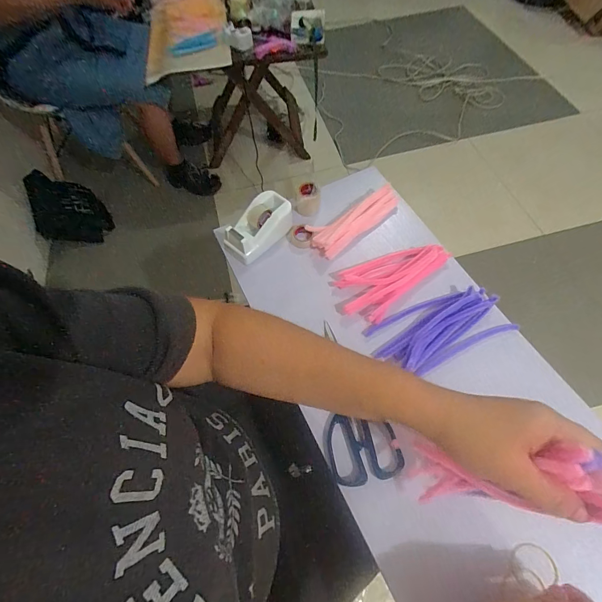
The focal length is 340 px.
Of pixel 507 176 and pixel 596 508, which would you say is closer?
pixel 596 508

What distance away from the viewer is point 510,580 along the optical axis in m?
0.30

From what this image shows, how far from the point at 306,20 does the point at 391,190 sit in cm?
87.6

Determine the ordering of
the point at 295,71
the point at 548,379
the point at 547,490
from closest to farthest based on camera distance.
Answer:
the point at 547,490 → the point at 548,379 → the point at 295,71

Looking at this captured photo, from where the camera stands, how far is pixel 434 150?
1.59 meters

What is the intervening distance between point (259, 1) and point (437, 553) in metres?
1.39

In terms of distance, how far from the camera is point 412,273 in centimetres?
44.1

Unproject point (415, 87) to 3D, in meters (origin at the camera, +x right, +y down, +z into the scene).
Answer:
(0.565, -1.054, 1.682)

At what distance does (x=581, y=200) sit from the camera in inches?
68.73

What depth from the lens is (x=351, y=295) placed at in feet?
1.46

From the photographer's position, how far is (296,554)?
45.7 centimetres

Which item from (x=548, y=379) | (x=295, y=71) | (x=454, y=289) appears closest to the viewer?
(x=548, y=379)

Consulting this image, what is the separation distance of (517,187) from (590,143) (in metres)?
0.34

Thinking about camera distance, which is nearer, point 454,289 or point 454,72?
point 454,289

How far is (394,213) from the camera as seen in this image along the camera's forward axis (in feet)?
1.64

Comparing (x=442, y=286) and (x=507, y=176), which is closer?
(x=442, y=286)

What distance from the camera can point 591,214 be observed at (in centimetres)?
174.8

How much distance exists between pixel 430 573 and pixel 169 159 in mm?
1502

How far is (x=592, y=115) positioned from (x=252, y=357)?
6.952ft

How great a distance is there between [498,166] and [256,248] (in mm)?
1813

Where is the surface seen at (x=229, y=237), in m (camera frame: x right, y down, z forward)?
(-0.096, -0.085, 0.456)

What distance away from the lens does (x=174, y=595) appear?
21.3 centimetres

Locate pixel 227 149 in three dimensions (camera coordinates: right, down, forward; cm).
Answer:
(-29.6, -61.5, 137.7)
